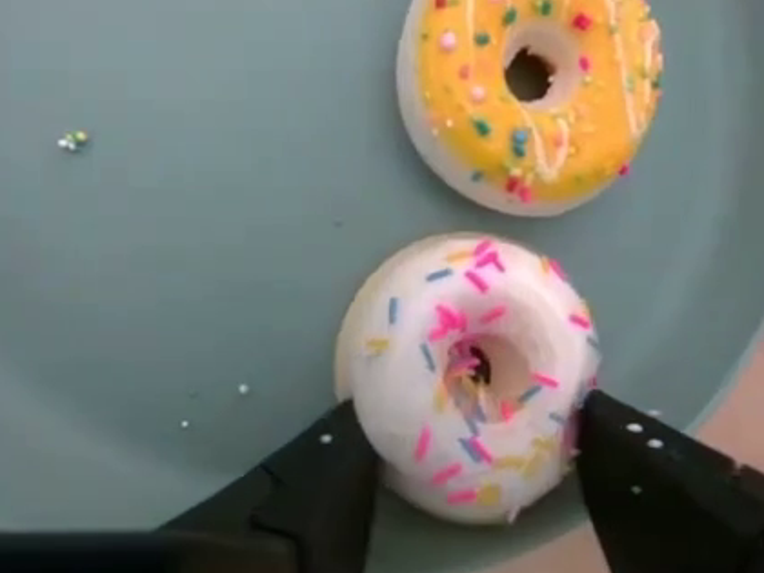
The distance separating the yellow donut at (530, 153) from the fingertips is 4.7 centimetres.
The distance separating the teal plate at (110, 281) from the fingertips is 6.7 centimetres.
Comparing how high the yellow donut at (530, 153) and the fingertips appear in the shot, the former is higher.
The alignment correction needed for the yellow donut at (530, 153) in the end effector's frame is 0.8 centimetres right and 4.6 centimetres up.
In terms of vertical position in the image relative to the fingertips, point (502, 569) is further down.
